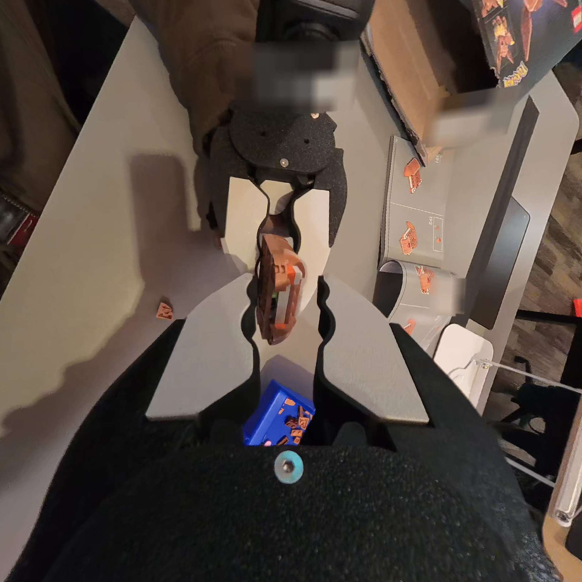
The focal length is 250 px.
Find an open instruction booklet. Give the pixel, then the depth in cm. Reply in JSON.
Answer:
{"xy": [416, 227], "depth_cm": 39.2}

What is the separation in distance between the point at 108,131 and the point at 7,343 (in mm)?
211

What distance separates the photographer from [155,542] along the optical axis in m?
0.040

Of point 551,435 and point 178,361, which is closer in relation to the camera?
point 178,361

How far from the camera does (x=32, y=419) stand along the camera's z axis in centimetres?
22.8

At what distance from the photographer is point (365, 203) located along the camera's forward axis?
358mm

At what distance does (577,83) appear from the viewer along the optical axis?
2.016 meters

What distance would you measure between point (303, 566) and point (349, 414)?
0.034 meters

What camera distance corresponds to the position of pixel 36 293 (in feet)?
0.731

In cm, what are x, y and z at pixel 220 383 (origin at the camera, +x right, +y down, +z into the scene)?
(-2.0, 2.6, 7.0)

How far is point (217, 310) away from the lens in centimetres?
9.8

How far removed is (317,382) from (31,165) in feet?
0.980

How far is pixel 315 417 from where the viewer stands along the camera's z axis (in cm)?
34.3

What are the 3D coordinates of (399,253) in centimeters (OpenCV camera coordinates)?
(16.3, -5.7, 37.8)

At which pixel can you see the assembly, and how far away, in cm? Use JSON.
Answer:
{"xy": [278, 285], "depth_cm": 13.7}

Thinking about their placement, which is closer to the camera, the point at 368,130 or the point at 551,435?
the point at 368,130

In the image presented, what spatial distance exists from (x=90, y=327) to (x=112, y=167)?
15.4 cm

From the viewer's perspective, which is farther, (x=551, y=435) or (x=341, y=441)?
(x=551, y=435)

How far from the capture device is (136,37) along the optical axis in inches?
9.23
